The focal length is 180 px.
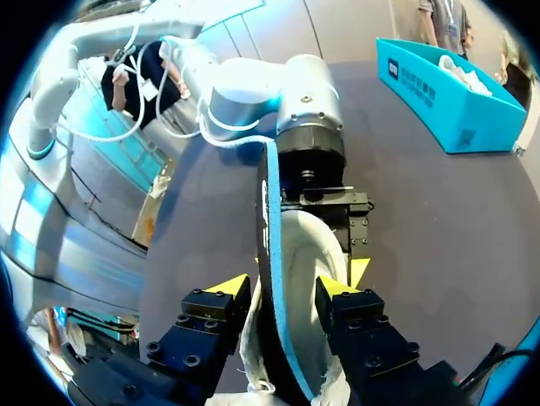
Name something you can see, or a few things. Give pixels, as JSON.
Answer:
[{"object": "insole", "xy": [264, 240]}]

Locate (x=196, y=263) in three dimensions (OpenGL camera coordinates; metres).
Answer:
(-0.125, -0.100, -0.278)

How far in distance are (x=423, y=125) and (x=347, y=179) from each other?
0.234m

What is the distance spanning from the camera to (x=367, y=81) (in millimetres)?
404

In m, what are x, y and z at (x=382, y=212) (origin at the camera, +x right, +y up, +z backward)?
(0.151, -0.011, -0.214)

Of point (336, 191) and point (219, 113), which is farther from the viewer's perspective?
point (219, 113)

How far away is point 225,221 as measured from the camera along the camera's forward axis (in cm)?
30.1

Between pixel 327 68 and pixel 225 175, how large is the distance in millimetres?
289

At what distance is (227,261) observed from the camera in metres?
0.260

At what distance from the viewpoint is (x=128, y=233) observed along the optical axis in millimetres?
1681

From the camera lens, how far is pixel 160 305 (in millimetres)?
258

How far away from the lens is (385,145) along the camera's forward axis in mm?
267

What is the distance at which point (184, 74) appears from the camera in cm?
31.0

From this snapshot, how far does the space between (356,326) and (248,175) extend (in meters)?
0.308

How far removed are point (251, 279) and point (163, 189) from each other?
2.001 meters

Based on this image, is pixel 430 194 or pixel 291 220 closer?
pixel 291 220

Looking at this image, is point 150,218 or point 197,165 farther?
point 150,218

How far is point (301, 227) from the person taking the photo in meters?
0.129
